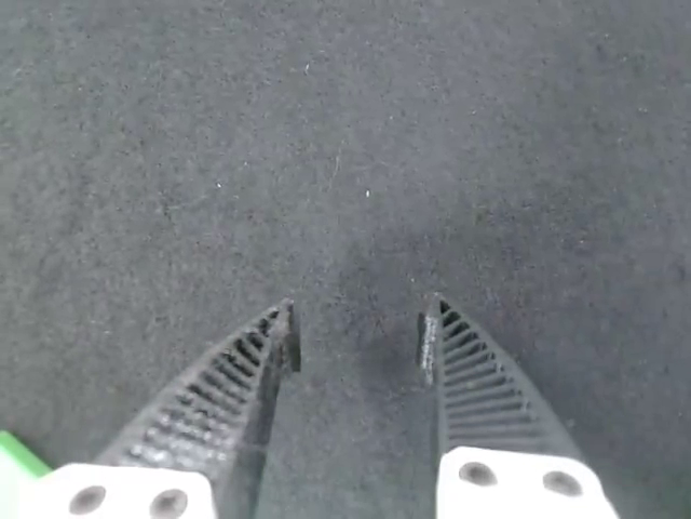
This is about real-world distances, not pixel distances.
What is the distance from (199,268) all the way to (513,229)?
0.337ft

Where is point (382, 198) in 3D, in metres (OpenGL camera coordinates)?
(0.014, 0.018, -0.161)

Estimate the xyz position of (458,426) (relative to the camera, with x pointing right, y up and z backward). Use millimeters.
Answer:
(21, -31, -87)

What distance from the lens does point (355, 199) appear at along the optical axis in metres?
0.161

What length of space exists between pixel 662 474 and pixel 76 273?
0.637 ft

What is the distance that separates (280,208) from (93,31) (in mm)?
90

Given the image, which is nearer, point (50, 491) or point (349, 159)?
point (50, 491)

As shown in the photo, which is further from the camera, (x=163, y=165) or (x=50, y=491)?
(x=163, y=165)

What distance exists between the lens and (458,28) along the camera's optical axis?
170mm

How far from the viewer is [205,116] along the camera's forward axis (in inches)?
6.54

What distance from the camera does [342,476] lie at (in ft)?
0.492

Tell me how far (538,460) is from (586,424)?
0.089 metres

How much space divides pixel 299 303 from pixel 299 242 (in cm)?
2.0

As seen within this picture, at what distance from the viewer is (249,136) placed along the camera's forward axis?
0.165m

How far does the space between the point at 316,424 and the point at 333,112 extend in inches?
3.98

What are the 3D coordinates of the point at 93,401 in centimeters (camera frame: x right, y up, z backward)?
(-7.7, -4.6, -15.3)

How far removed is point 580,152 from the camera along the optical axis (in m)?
0.163

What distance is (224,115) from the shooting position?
16.6 cm

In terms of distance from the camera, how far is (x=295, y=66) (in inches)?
6.62

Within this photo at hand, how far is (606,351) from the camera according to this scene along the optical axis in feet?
0.506
